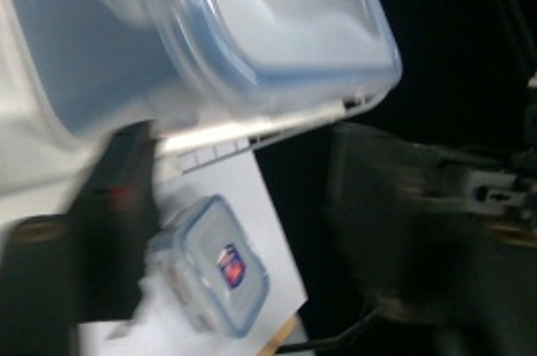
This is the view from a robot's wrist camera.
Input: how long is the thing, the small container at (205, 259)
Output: approximately 12.8 centimetres
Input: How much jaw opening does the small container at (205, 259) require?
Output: approximately 9.0 centimetres
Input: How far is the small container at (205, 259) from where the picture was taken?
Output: approximately 40.3 centimetres
